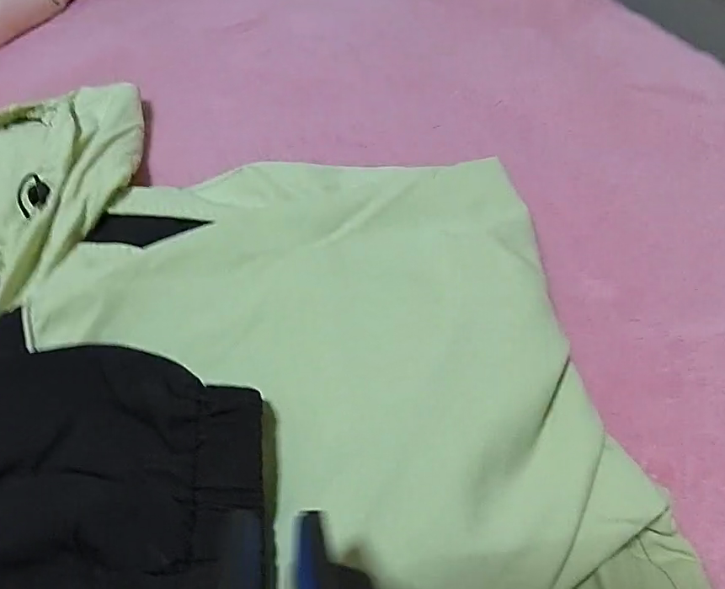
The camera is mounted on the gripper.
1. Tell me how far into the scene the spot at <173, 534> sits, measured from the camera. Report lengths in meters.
0.150
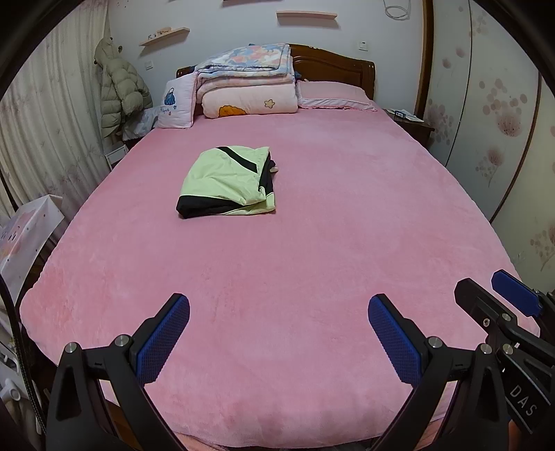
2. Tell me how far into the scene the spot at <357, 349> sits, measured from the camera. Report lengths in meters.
0.281
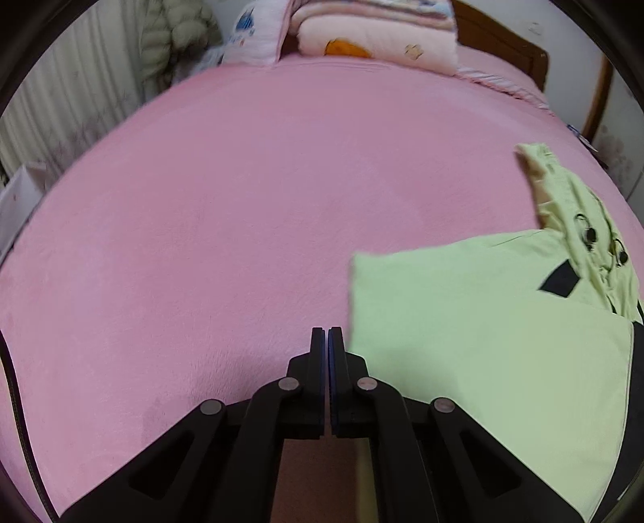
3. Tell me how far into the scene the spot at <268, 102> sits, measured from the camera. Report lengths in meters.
0.335
